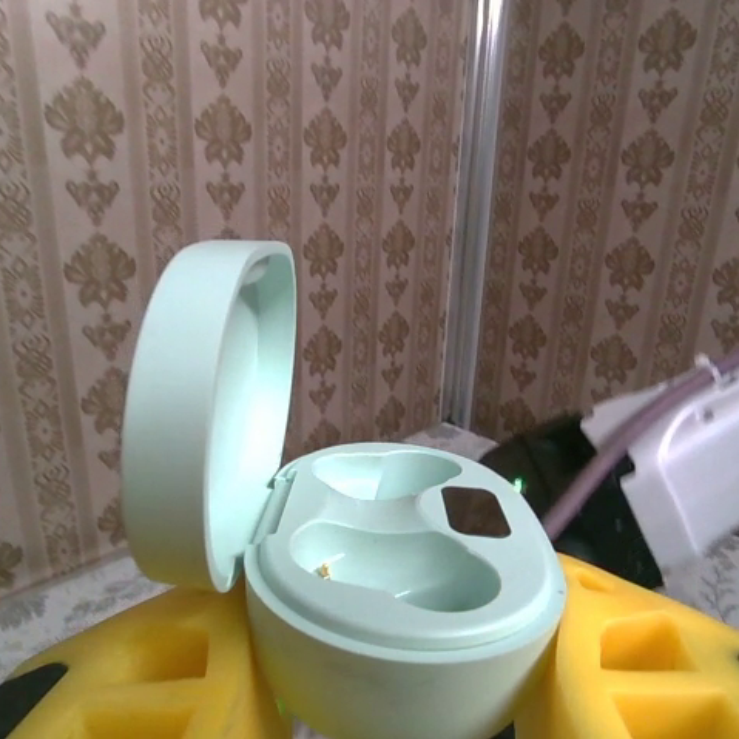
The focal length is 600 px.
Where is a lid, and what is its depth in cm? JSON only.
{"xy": [215, 355], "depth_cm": 5.6}
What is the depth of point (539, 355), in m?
0.932
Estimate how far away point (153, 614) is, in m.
0.070
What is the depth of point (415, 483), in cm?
10.0
